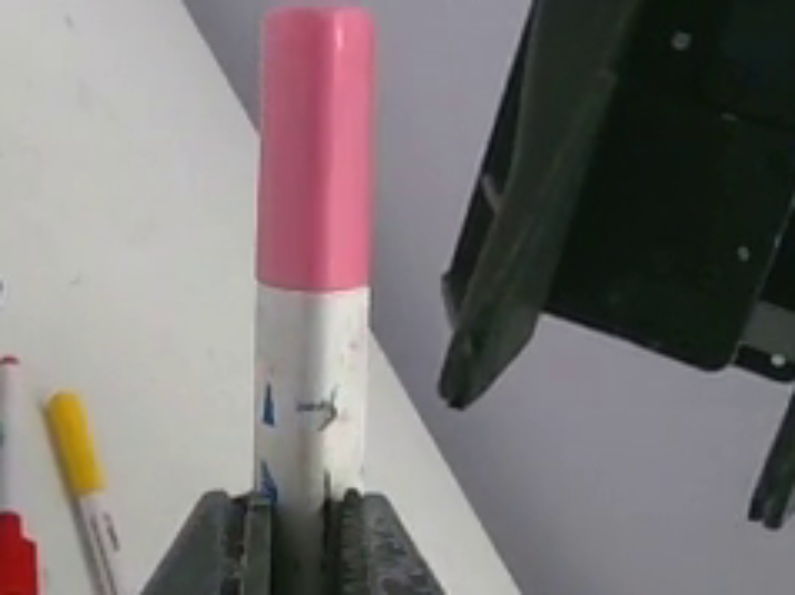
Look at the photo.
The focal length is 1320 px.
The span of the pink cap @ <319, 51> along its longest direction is 0.029 meters.
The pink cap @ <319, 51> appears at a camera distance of 0.134 meters.
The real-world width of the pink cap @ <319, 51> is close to 0.012 meters.
